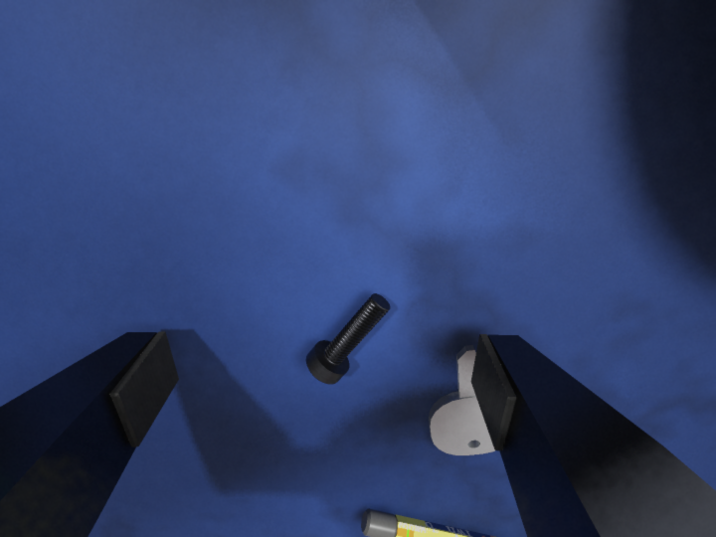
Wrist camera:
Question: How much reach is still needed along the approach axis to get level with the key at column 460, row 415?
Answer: 0.6 centimetres

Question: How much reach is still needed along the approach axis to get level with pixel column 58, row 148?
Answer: 0.7 centimetres

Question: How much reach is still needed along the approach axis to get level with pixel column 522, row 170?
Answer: 0.7 centimetres

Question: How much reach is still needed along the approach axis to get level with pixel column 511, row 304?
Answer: 0.8 centimetres

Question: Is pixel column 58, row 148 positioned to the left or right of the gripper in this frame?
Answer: left

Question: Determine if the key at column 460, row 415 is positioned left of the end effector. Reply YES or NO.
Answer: NO

